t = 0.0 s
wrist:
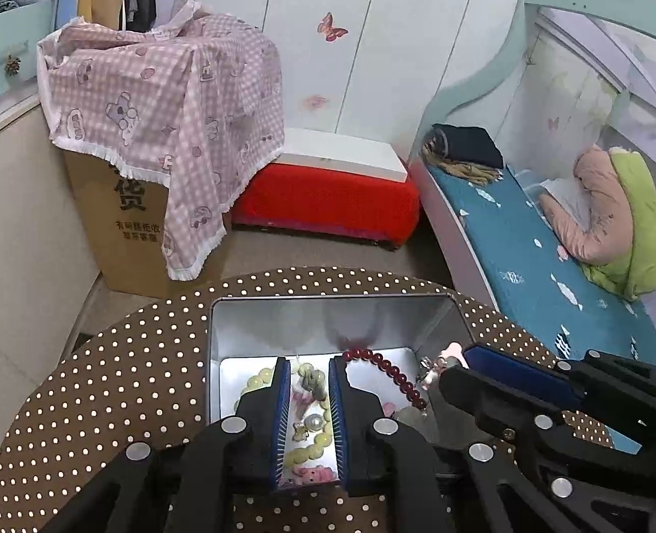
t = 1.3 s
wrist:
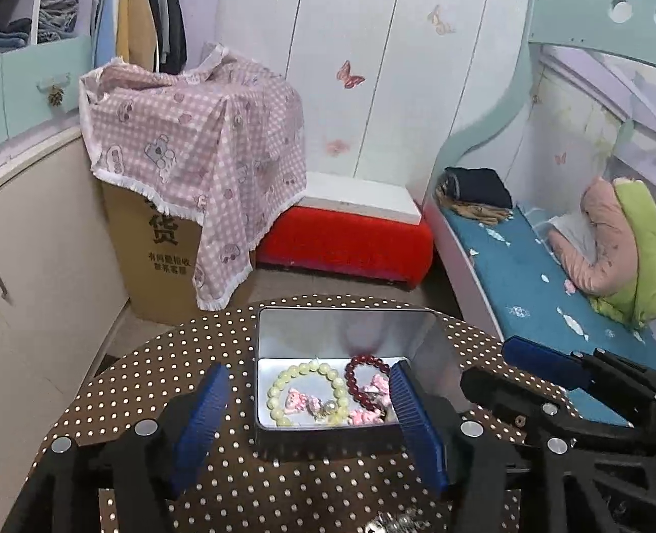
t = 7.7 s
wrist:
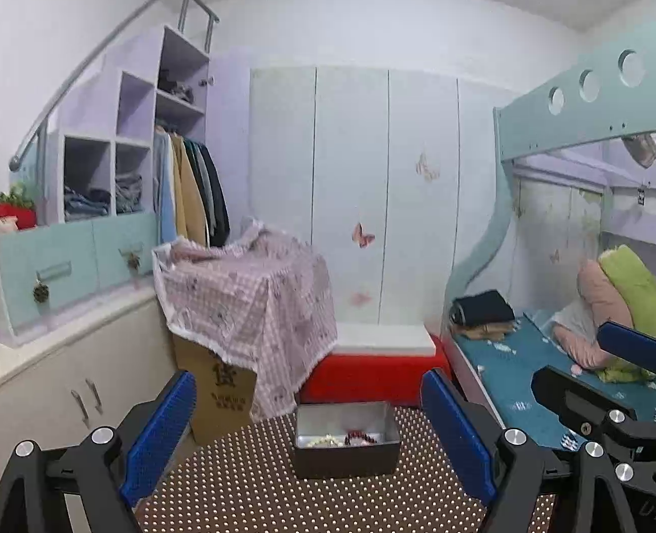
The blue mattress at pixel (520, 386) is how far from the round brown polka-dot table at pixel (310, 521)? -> ~1.074 meters
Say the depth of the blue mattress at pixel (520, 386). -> ~1.008 meters
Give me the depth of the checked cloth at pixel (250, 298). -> ~0.989 meters
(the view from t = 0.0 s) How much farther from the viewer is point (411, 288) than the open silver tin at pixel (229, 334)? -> ~0.111 meters
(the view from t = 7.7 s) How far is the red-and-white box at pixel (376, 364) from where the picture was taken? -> ~1.454 meters
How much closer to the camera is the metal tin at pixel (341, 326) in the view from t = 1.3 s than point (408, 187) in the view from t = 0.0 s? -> 0.976 meters
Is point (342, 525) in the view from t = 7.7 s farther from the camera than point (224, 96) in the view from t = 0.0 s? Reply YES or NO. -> NO
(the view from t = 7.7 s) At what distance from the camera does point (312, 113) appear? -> ~1.595 meters
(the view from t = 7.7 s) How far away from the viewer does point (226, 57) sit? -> ~1.473 meters
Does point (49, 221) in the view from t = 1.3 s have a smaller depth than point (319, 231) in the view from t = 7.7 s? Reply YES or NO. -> YES
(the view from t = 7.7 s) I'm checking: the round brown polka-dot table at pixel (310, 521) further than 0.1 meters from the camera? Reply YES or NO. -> YES
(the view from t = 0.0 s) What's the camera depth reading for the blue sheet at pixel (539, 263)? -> ~0.927 meters
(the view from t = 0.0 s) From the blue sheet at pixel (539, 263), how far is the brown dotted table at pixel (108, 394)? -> ~1.181 meters
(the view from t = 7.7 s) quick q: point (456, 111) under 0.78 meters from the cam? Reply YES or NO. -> NO
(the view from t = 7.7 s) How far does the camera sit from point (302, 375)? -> ~1.238 meters
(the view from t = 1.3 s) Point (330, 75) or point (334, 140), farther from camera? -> Point (334, 140)
